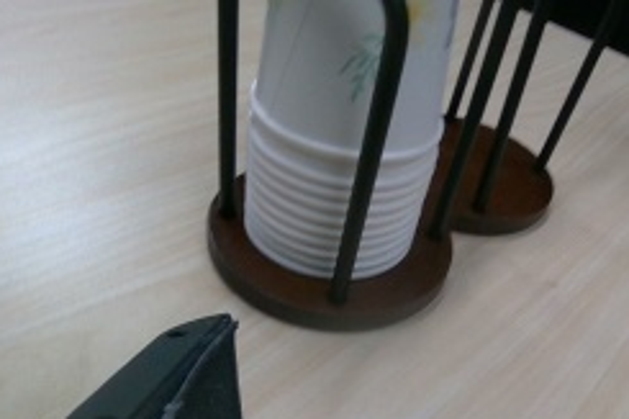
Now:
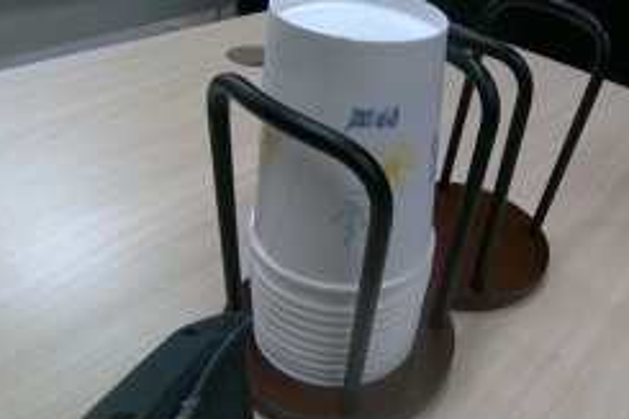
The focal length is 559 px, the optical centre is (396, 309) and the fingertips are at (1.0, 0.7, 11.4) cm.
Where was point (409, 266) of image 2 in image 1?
[415, 142]
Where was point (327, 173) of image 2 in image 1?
[339, 12]
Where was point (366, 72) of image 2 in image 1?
out of view
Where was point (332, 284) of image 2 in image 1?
[332, 146]
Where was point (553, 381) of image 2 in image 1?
[550, 305]
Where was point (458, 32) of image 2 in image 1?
out of view
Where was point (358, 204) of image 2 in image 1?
[369, 51]
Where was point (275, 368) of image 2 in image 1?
[264, 255]
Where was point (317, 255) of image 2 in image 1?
[319, 112]
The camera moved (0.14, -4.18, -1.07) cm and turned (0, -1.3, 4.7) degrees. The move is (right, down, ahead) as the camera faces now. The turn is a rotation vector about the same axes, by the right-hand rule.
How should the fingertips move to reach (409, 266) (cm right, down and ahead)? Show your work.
Match in image 1: (415, 142)
Lens distortion: small
Without the rotation = (415, 142) rotated by (0, 1.3, -4.7) degrees = (414, 140)
Parallax in y = 140 - 266 = -126 px
Pixels from centre = 140 - 309 = -169 px
Depth = (focal length × move down - pixels from centre × move ahead) / parallax = (559 × (-4.18) - (-169) × (-1.07)) / (-126) = (-2336.62 - 180.83) / (-126) = -2517.45 / (-126) = 20.0 cm
Right of the camera = (x - centre x) × depth / focal length = (409 - 396) × 20.0 / 559 = 0.5 cm
Down from the camera = (y - centre y) × depth / focal length = (266 - 309) × 20.0 / 559 = -1.5 cm
Offset = (right, down, depth) - fingertips = (0.5, -1.5, 20.0) - (1.0, 0.7, 11.4) = (-0.5, -2.2, 8.6) cm
Between the fingers? no
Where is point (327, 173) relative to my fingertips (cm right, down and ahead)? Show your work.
Match in image 1: (339, 12)
Lens distortion: small
Without the rotation = (339, 12) rotated by (0, 1.3, -4.7) degrees = (328, 18)
Parallax in y = 18 - 173 = -155 px
Pixels from centre = 18 - 309 = -291 px
Depth = (focal length × move down - pixels from centre × move ahead) / parallax = (559 × (-4.18) - (-291) × (-1.07)) / (-155) = (-2336.62 - 311.37) / (-155) = -2647.99 / (-155) = 17.1 cm
Right of the camera = (x - centre x) × depth / focal length = (327 - 396) × 17.1 / 559 = -2.1 cm
Down from the camera = (y - centre y) × depth / focal length = (173 - 309) × 17.1 / 559 = -4.2 cm
Offset = (right, down, depth) - fingertips = (-2.1, -4.2, 17.1) - (1.0, 0.7, 11.4) = (-3.1, -4.9, 5.7) cm
Between the fingers? no
